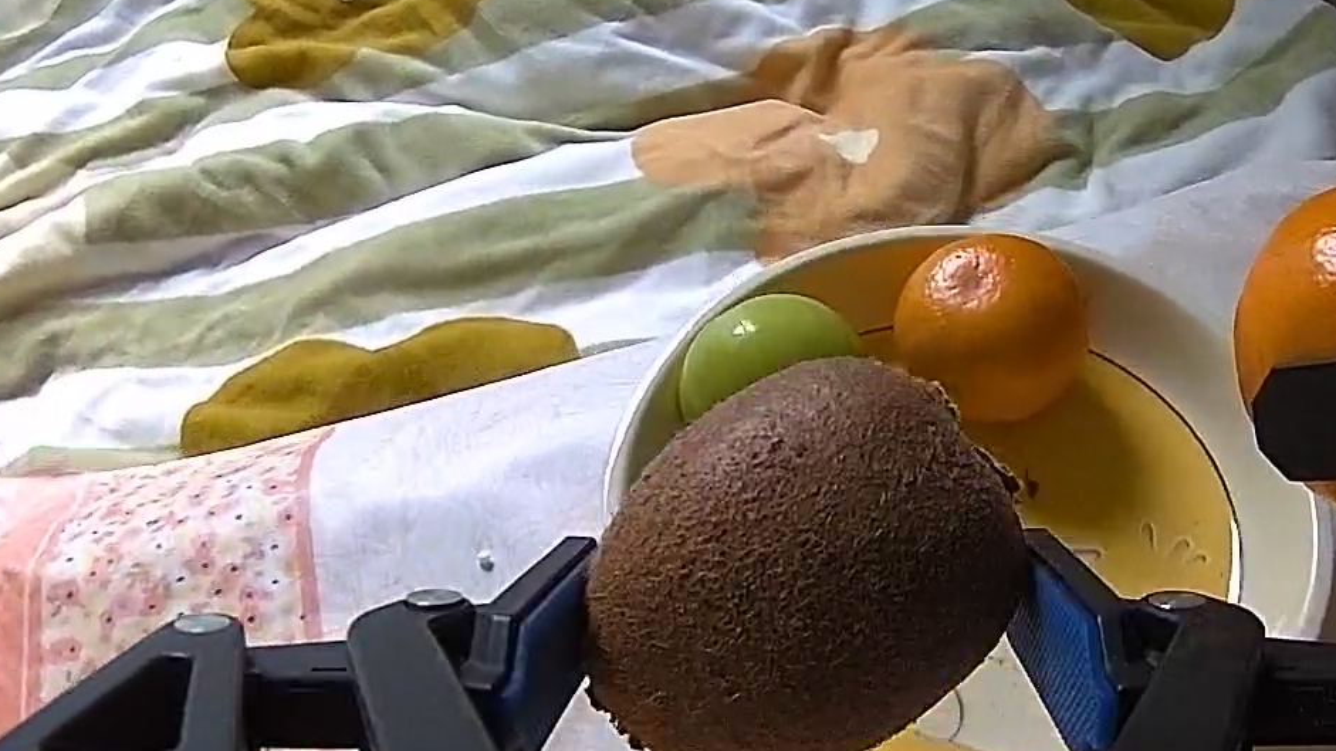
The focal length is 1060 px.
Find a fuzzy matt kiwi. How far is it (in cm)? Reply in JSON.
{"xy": [819, 558], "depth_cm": 11.9}
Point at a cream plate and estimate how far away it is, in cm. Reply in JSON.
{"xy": [1143, 469], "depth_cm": 30.9}
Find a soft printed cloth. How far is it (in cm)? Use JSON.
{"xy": [212, 181], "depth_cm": 68.7}
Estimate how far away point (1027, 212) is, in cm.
68.0
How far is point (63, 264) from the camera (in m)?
0.640
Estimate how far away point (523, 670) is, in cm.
10.5
